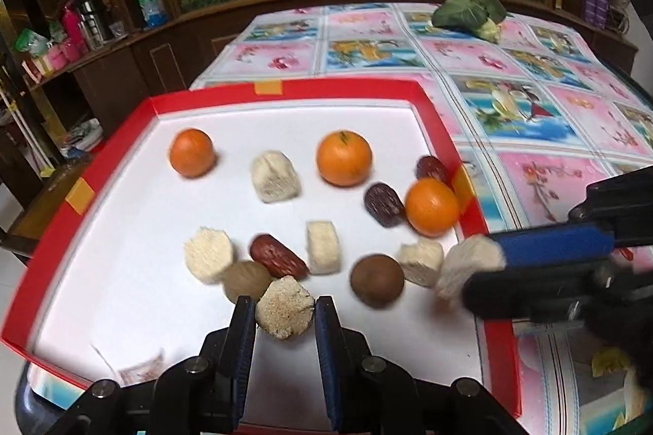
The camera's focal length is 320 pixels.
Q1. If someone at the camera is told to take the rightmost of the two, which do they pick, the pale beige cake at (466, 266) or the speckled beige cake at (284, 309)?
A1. The pale beige cake.

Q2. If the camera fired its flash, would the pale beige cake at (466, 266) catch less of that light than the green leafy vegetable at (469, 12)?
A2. No.

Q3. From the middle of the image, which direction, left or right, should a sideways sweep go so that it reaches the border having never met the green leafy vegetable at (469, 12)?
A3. Left.

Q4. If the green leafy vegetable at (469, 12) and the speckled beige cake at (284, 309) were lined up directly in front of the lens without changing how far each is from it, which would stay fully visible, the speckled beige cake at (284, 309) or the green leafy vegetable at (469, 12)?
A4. The speckled beige cake.

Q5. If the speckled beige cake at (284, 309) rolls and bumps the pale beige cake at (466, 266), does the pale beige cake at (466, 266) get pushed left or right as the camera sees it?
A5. Right.

